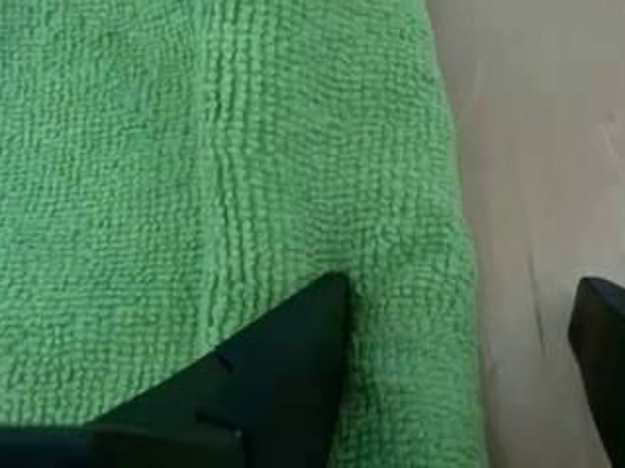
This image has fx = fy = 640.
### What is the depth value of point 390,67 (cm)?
11.7cm, roughly.

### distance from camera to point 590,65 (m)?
It's about 0.119m away.

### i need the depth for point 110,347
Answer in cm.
Its depth is about 11.6cm.

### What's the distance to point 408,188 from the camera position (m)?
0.109m, roughly.

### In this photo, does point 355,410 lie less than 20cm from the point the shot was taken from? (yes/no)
Yes

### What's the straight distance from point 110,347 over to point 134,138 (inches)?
It comes to 1.6in.

